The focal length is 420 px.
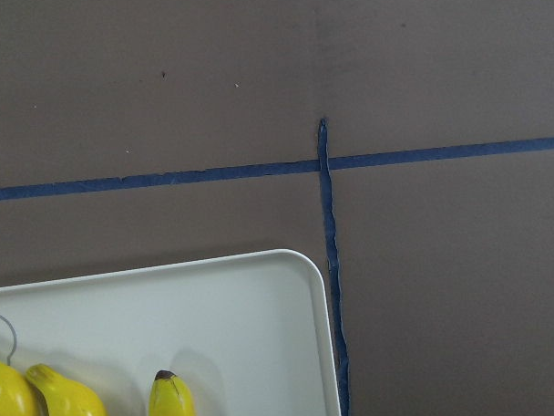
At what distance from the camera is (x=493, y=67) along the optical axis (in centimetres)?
35.8

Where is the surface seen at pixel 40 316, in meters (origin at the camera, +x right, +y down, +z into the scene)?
(-0.191, 0.087, 0.341)

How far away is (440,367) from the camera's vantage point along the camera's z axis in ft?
1.17

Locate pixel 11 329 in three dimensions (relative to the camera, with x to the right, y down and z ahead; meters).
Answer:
(-0.214, 0.098, 0.340)

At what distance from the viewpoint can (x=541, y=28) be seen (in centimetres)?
36.0

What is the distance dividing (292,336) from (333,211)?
10.8 cm

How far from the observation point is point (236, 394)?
1.141ft

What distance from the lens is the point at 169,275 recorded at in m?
0.34

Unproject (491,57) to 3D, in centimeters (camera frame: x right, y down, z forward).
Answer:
(18.2, -12.7, 35.8)

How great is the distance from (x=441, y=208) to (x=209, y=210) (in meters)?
0.19

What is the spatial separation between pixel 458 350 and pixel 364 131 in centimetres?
20.1

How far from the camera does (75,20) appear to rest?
1.133 feet

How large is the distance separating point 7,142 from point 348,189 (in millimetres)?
280

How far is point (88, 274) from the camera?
0.34m

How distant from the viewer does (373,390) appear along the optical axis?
1.158 ft

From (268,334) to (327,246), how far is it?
0.09 metres

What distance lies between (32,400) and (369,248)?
0.29 metres

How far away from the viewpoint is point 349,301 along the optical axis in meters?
0.35
